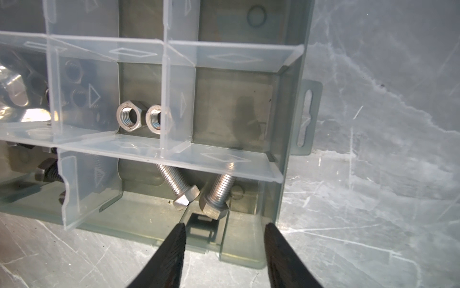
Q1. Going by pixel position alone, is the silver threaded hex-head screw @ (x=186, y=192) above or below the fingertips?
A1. above

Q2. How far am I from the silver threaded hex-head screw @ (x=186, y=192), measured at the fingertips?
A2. 5.4 cm

